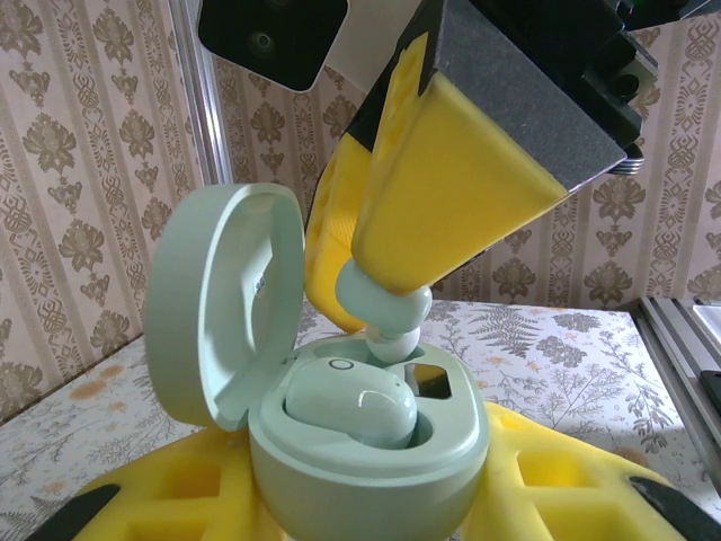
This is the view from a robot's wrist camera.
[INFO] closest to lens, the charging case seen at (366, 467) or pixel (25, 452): the charging case seen at (366, 467)
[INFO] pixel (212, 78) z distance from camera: 0.769m
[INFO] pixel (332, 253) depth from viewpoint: 0.114m
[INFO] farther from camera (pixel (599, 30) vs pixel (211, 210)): pixel (599, 30)
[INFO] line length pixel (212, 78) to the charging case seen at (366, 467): 0.841m
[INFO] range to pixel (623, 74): 0.118m
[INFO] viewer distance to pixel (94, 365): 0.617m
